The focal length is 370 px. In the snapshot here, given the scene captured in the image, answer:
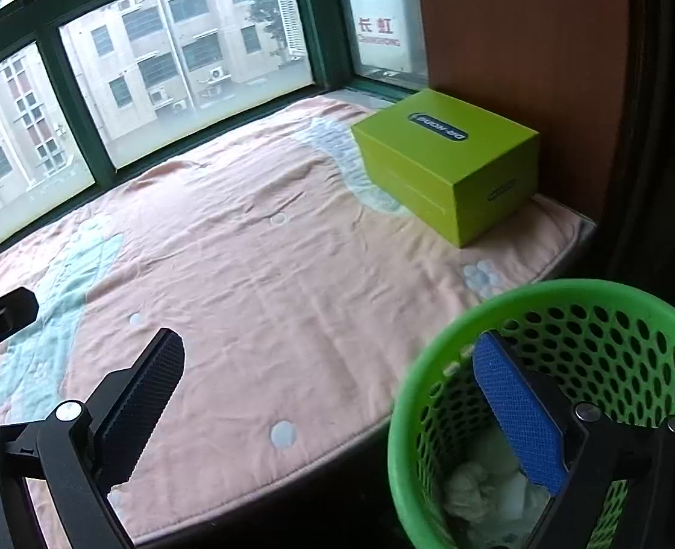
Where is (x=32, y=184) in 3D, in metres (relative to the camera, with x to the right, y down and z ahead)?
(-0.713, -0.184, 0.632)

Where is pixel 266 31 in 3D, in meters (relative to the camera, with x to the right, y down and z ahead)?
(-0.171, -0.581, 0.746)

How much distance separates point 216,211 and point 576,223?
1.647 ft

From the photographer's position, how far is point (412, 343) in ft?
1.05

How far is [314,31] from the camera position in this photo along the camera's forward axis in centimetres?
76.8

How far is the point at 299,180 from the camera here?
56.2 centimetres

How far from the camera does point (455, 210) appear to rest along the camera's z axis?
1.155 ft

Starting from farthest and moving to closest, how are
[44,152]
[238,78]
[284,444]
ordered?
[238,78] → [44,152] → [284,444]

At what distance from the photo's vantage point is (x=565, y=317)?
29.5 centimetres

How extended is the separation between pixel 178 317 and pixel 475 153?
14.66 inches

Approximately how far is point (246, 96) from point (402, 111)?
53.0cm

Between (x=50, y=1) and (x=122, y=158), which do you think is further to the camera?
(x=122, y=158)

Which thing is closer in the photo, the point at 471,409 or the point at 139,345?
the point at 471,409

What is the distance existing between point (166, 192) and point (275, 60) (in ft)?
1.48

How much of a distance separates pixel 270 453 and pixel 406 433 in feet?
0.37

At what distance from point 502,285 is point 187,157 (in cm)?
67.6

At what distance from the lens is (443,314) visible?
13.16 inches

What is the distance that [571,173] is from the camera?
36.5 centimetres

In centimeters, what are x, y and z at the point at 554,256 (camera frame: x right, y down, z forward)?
(22.9, -1.3, 34.5)

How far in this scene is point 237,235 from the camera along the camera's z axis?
491 mm

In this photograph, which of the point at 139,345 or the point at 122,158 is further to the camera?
the point at 122,158

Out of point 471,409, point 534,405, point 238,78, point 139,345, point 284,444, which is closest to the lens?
point 534,405

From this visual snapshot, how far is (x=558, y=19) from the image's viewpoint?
0.26m
